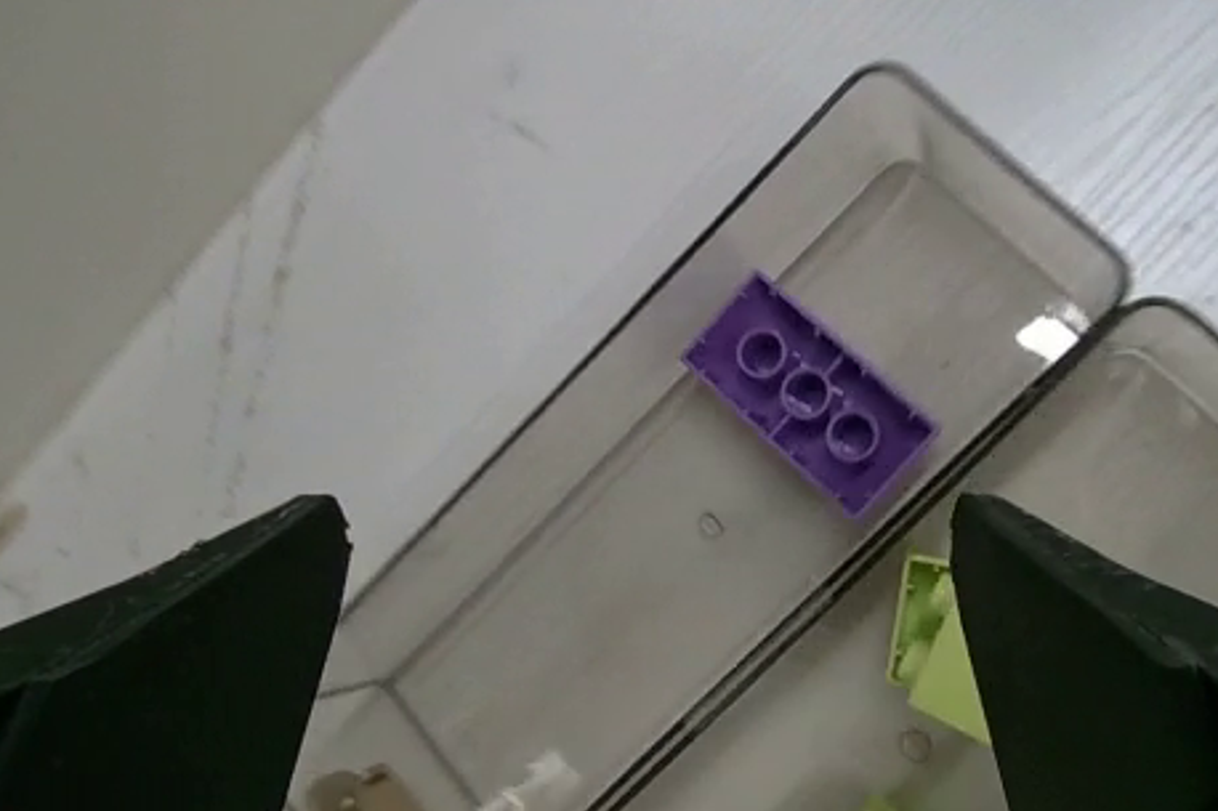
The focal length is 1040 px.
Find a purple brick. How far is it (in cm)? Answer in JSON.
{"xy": [812, 397], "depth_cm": 26.6}
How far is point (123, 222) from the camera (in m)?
0.313
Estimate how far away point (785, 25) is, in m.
0.298
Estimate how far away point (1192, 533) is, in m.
0.254
